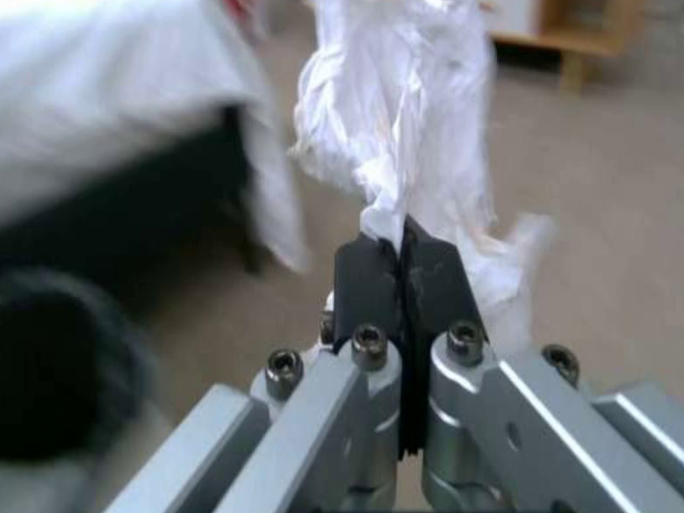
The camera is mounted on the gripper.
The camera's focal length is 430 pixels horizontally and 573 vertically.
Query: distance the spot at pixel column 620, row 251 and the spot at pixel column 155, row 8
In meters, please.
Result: about 1.045m
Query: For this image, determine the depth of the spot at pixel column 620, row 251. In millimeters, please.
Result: about 912mm
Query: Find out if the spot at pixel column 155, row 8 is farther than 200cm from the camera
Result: no
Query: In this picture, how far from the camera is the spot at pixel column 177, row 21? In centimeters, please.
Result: about 86.4cm
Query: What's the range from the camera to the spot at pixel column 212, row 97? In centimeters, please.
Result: about 92.6cm
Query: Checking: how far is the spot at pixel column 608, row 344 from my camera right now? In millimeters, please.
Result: about 761mm
